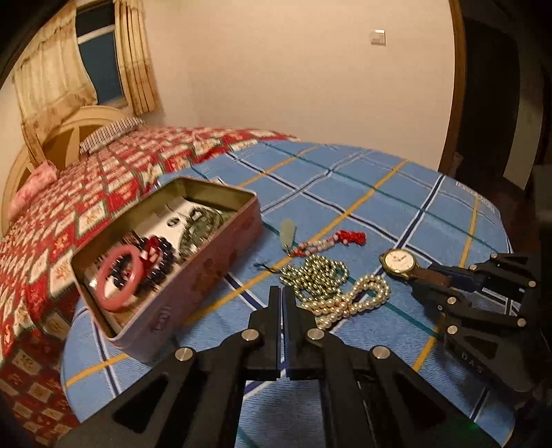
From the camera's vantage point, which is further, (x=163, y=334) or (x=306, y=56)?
(x=306, y=56)

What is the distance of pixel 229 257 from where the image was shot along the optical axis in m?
0.197

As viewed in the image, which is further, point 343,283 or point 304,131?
point 304,131

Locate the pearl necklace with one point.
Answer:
(348, 303)

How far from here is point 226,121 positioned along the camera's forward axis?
1787mm

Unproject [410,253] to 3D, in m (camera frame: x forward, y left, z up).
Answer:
(0.179, -0.130, -0.015)

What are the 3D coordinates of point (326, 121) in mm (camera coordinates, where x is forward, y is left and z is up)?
(1205, -315, 756)

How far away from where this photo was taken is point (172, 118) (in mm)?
1865

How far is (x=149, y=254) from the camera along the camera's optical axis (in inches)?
7.82

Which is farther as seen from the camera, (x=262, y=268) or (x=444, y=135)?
(x=444, y=135)

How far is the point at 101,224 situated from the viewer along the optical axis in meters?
0.301

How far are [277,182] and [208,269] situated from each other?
18.9 centimetres

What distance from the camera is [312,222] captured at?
24.5 cm

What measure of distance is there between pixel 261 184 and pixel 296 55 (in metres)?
1.298

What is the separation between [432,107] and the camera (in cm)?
72.5

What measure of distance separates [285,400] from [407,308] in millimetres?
125

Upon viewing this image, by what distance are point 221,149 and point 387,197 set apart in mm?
382

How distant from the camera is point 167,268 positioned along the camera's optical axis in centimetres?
19.8
